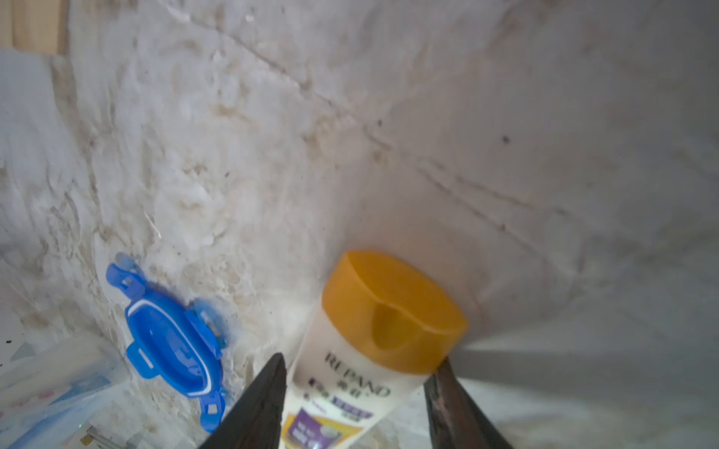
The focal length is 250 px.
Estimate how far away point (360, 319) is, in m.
0.071
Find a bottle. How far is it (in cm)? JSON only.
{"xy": [388, 326], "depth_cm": 7.0}
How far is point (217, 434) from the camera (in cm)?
6.1
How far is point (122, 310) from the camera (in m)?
0.210
